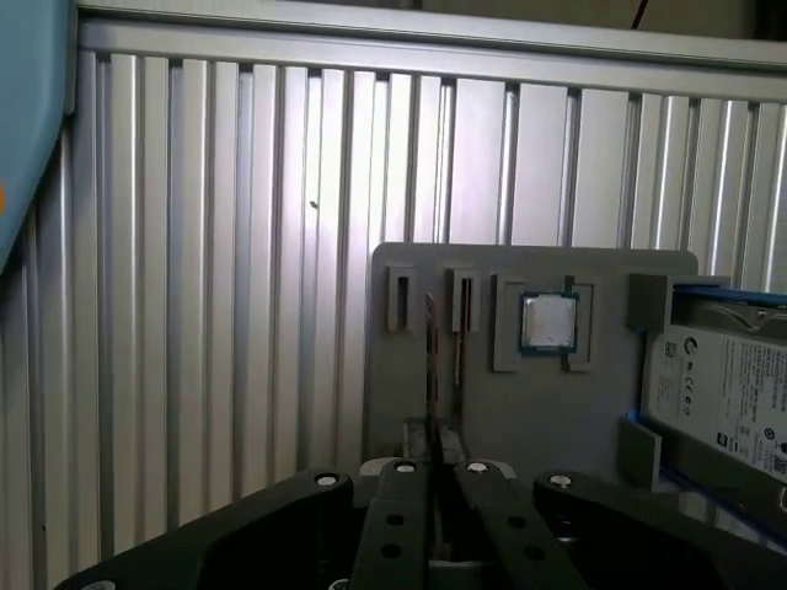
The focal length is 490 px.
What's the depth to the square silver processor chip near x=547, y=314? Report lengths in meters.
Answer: 0.285
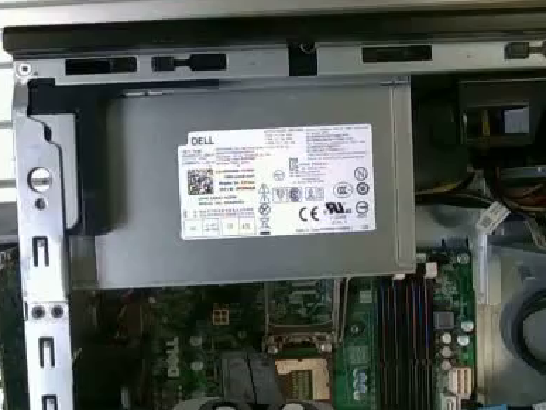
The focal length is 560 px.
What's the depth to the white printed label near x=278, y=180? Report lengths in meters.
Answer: 0.223
